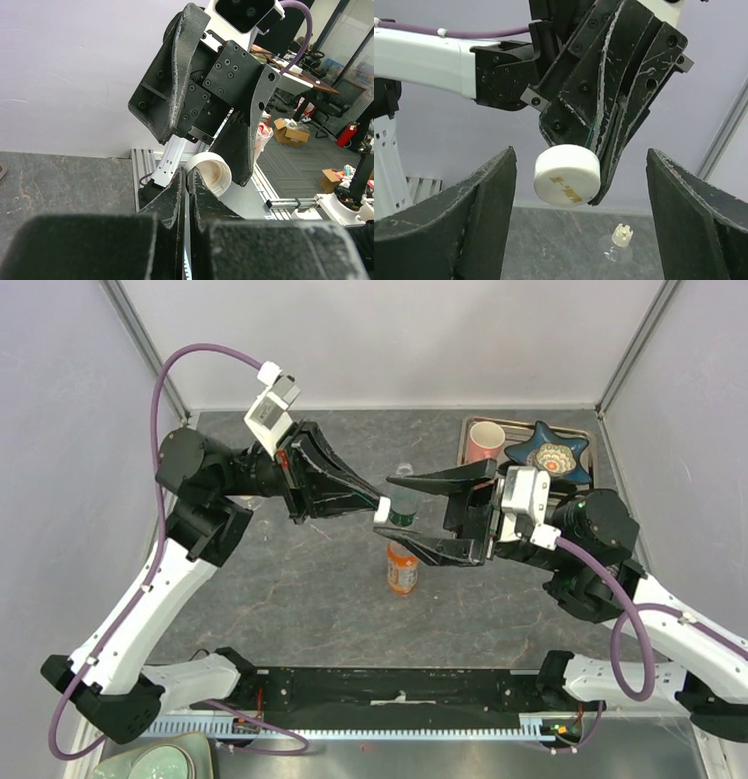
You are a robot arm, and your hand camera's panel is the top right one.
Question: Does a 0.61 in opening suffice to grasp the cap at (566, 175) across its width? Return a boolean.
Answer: False

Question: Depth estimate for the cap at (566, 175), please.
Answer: ~146 mm.

